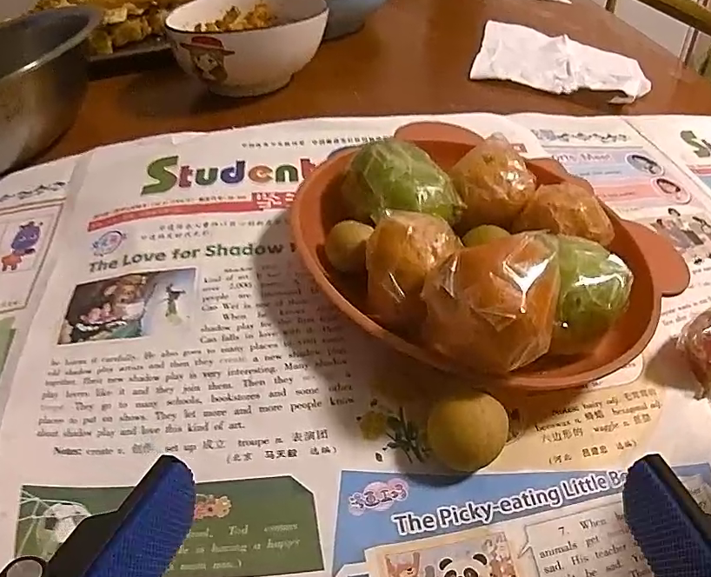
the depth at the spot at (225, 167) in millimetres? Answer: 270
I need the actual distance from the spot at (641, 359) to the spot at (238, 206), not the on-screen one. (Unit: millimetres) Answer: 194
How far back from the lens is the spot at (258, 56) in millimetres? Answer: 311
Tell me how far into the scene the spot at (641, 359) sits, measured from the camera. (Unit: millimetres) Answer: 195
